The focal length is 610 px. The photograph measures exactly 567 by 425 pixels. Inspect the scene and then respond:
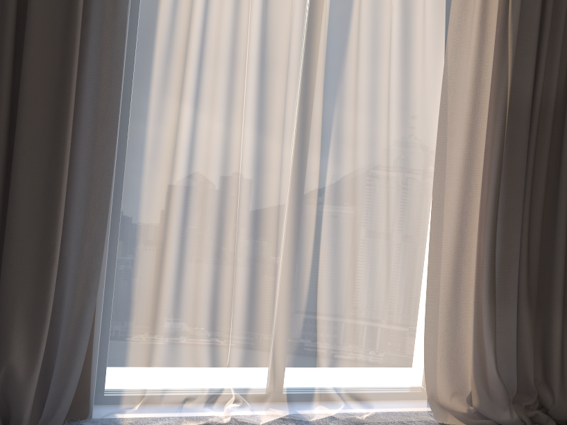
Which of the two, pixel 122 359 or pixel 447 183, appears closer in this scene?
pixel 122 359

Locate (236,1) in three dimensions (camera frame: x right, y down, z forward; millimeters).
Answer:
(-197, -893, 2585)

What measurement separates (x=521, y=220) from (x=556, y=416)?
973 millimetres

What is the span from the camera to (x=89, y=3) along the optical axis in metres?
2.46

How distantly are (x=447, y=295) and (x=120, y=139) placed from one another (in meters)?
1.68

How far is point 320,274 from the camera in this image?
9.39 ft

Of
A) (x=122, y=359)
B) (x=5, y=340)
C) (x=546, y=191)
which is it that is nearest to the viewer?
(x=5, y=340)

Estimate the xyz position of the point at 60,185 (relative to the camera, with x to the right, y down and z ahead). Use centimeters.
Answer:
(-84, -10, 235)

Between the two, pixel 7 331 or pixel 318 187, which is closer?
pixel 7 331

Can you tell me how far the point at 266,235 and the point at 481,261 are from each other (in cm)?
109

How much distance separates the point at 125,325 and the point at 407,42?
1784mm

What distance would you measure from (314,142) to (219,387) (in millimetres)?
1158

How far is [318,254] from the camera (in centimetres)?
283

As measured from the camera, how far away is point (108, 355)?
263 cm

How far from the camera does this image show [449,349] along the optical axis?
9.72 ft

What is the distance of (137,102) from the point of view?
2.55m

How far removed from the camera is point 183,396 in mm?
2748

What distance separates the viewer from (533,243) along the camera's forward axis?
2978 mm

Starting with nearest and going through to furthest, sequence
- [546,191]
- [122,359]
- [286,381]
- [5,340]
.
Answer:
[5,340] < [122,359] < [286,381] < [546,191]

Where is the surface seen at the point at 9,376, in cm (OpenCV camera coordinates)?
(-98, 59, 228)

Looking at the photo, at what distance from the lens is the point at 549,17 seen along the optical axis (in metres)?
2.92

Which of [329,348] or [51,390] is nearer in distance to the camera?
[51,390]

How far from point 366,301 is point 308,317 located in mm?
319
